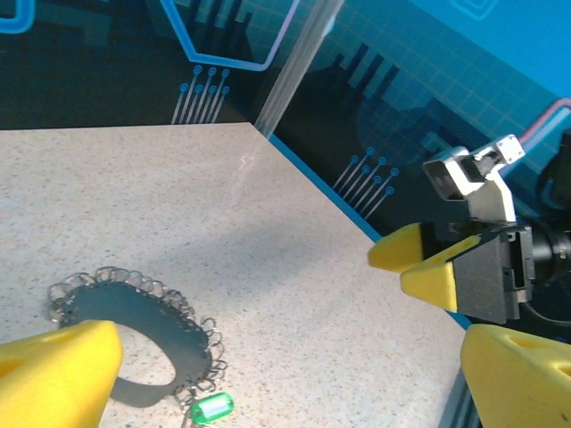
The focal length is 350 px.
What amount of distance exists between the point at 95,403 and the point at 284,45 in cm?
82.1

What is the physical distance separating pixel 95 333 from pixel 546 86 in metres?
0.730

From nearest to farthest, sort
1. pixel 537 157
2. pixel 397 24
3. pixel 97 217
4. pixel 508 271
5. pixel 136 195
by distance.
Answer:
pixel 508 271, pixel 97 217, pixel 136 195, pixel 537 157, pixel 397 24

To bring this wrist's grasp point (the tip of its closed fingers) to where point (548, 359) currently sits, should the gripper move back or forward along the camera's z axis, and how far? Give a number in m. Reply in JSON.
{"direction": "back", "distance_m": 0.023}

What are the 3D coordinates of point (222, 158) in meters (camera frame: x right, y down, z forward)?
(-0.130, -0.114, 0.719)

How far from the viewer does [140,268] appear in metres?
0.442

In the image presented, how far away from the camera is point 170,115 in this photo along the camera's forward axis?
0.701 metres

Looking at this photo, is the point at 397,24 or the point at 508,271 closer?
the point at 508,271

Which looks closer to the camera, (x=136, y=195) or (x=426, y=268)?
(x=426, y=268)

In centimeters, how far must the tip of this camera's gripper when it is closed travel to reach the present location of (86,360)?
4.9

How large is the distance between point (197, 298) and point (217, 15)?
491 millimetres

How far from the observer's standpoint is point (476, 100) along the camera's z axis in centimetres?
64.0

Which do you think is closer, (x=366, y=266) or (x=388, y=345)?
(x=388, y=345)

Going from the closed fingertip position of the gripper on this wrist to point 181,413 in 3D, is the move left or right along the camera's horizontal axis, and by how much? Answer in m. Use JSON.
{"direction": "left", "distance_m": 0.105}

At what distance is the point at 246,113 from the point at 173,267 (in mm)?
520

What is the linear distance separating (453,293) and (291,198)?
51.8 centimetres

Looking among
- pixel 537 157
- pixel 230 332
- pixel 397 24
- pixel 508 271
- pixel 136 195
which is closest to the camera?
pixel 508 271

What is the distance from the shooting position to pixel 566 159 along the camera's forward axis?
26.9 centimetres

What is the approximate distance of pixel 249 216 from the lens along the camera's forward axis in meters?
0.624

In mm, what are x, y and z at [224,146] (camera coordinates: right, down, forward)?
(-132, -145, 754)

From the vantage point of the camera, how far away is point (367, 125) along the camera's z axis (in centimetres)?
78.0

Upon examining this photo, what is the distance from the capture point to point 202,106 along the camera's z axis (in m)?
0.743

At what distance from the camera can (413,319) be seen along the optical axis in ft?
2.063

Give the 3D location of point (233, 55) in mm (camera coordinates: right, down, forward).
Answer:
(-106, -323, 707)

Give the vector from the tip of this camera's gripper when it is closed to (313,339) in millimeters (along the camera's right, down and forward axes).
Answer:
(39, 144, 397)

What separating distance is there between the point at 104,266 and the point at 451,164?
1.296ft

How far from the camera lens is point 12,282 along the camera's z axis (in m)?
0.358
